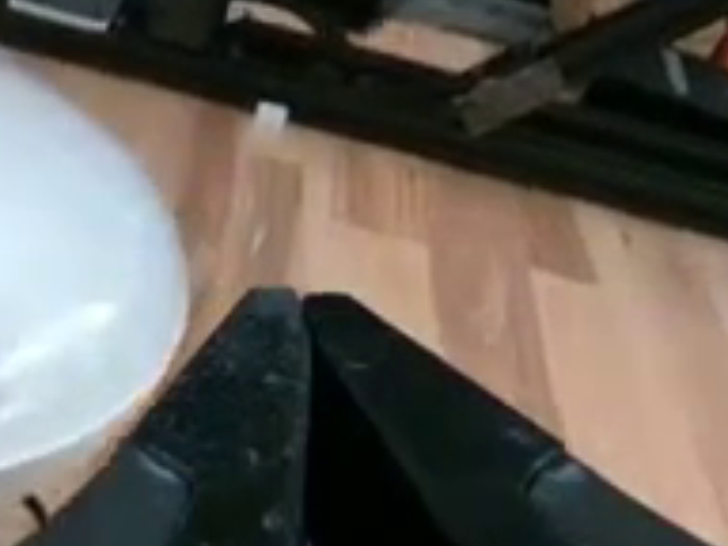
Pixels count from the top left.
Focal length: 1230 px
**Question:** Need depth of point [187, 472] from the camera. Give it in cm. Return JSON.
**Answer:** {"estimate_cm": 7.1}

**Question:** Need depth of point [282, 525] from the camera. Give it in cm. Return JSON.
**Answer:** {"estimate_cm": 6.7}

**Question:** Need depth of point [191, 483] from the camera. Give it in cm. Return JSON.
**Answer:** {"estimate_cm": 7.0}

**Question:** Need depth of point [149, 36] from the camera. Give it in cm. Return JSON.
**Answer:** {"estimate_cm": 58.2}

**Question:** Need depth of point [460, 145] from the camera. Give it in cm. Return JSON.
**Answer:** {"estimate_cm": 59.6}

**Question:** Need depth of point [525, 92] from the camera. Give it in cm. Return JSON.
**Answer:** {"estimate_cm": 58.9}

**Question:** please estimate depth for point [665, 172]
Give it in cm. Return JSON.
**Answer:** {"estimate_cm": 62.6}

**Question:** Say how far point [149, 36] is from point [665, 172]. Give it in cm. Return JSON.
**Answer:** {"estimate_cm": 25.9}

